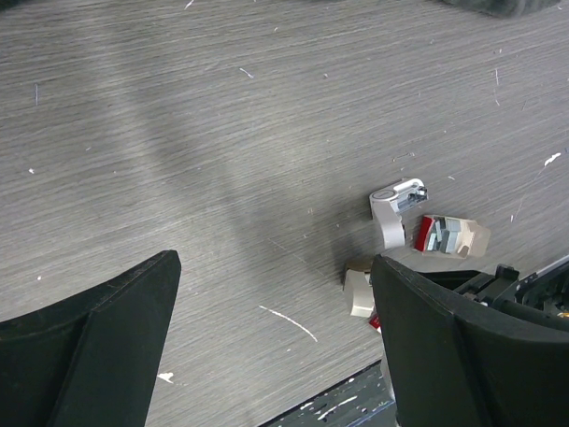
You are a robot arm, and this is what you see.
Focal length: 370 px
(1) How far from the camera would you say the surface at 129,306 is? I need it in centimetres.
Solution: That's 9.9 centimetres.
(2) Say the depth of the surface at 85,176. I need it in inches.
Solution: Its depth is about 9.6 inches.
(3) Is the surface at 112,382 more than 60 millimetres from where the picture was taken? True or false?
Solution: True
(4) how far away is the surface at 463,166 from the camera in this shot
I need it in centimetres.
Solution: Depth: 39.3 centimetres.
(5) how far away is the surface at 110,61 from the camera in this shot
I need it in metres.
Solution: Its depth is about 0.236 metres.
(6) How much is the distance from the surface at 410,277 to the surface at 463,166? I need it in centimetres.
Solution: I get 32.7 centimetres.
